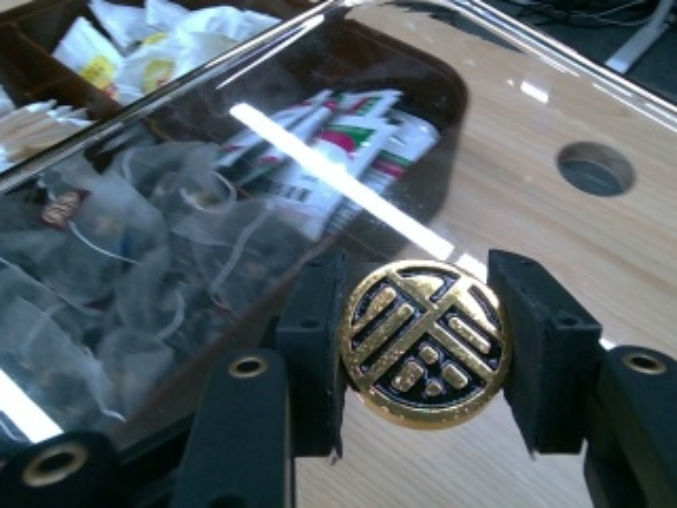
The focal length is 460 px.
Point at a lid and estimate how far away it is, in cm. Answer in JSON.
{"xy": [119, 257], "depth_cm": 17.5}
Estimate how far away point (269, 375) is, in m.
0.07
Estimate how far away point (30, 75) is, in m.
0.28
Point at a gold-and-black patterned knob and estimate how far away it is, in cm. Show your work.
Position in the image: (426, 348)
Opposite edges: (426, 261), (426, 428)
Span in pixels = 428 - 261 = 167 px
Real span ≈ 3.2 cm
Depth = focal length * real span / span in pixels = 460 * 3.2 / 167 = 8.8 cm
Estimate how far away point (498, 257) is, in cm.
9.8
